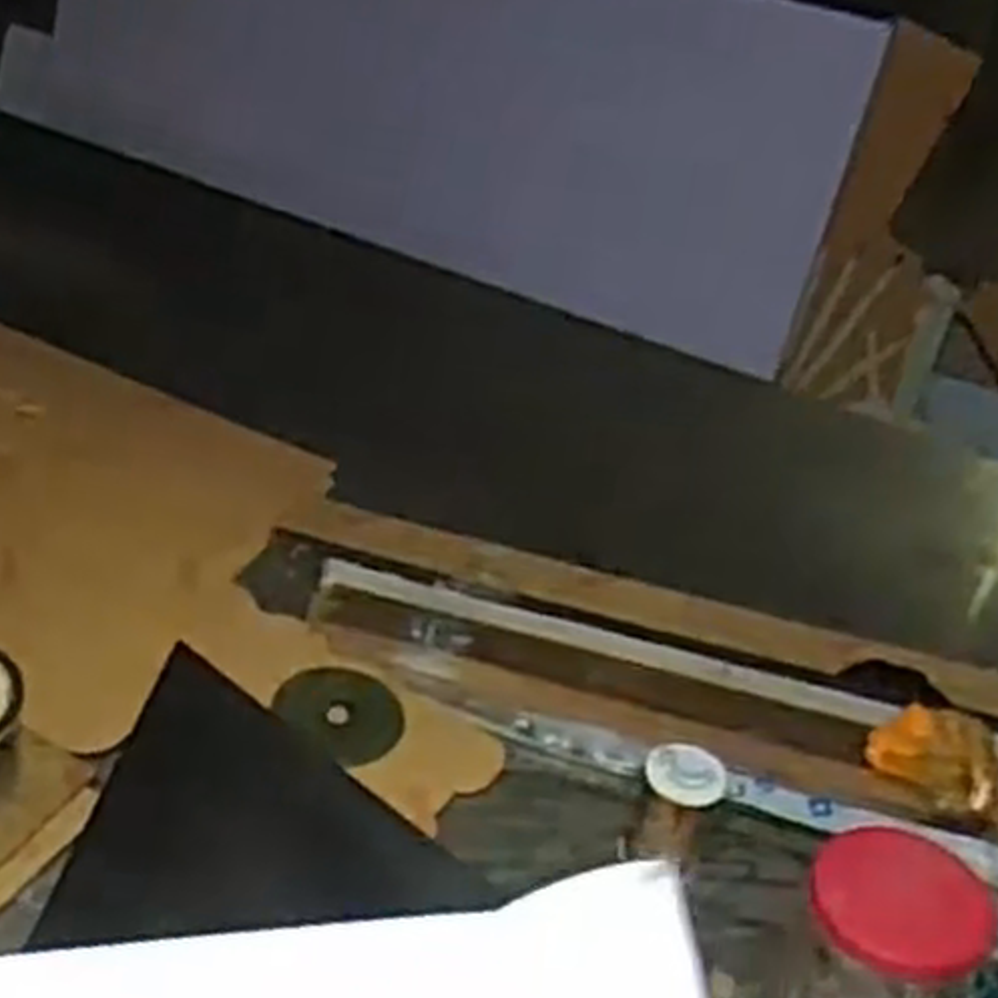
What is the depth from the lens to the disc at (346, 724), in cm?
115.0
